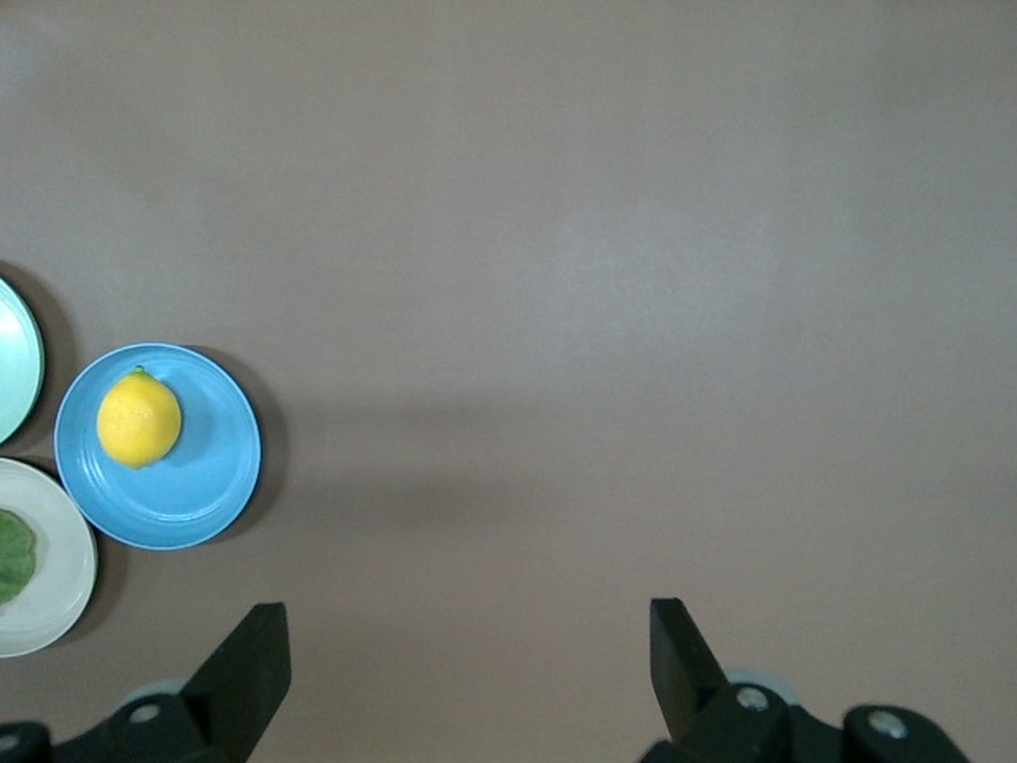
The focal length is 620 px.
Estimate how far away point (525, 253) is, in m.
0.575
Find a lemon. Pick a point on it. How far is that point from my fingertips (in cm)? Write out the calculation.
Where the fingertips would meet: at (472, 607), depth ≈ 16.4 cm
Lemon: at (139, 412), depth ≈ 54.1 cm
Ahead = object depth - fingertip depth = 54.1 - 16.4 = 37.7 cm
Right of the fingertips ≈ -32.0 cm
Down from the fingertips ≈ -3.4 cm
Straight-line distance = sqrt(ahead^2 + right^2 + down^2) = sqrt(37.7^2 + (-32.0)^2 + (-3.4)^2) = 49.6 cm
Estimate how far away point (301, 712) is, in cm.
62.1
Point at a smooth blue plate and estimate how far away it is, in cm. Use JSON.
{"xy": [19, 333], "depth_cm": 58.4}
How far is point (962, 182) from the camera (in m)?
0.556
